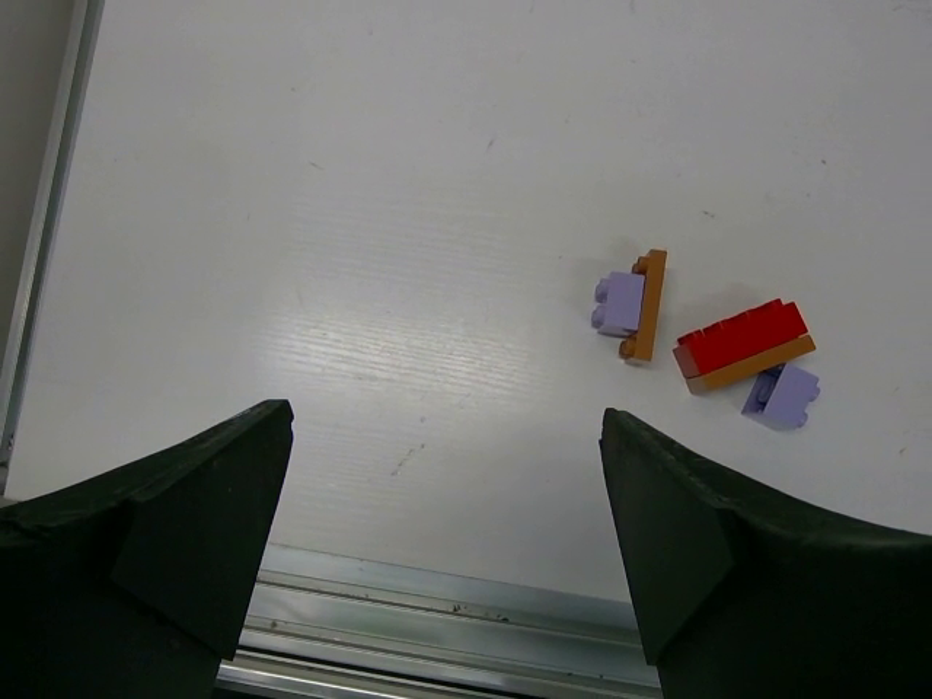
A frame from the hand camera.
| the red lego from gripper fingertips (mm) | 232 |
